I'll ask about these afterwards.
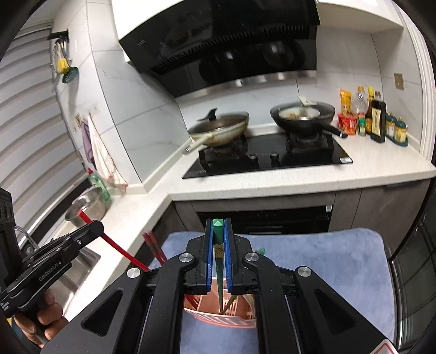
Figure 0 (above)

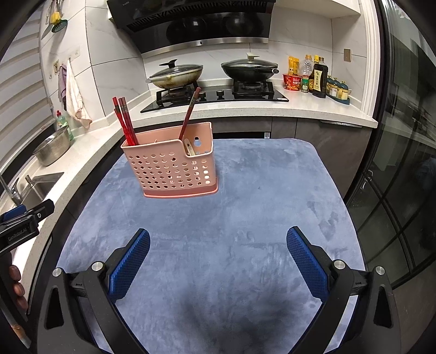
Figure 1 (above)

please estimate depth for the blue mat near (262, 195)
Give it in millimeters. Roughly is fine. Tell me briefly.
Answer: 361mm from the camera.
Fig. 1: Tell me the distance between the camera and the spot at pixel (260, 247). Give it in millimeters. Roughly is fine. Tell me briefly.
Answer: About 275mm from the camera.
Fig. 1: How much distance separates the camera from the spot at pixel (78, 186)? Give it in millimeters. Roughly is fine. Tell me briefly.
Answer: The depth is 418mm.
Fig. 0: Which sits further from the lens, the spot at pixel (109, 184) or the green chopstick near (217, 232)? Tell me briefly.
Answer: My answer is the spot at pixel (109, 184).
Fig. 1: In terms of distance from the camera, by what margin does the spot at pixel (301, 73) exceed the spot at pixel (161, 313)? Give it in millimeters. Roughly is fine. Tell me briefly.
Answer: Something like 687mm.
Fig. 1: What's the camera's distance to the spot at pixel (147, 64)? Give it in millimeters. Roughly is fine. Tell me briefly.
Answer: It's about 958mm away.
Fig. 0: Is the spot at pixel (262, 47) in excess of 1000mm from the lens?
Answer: No.
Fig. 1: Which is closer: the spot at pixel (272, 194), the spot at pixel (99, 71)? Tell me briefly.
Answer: The spot at pixel (272, 194), it seems.
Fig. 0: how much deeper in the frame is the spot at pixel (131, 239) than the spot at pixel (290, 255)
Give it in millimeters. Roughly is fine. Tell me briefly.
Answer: About 131mm further away.
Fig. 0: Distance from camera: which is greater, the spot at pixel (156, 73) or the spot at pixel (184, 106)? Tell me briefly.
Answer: It's the spot at pixel (184, 106).
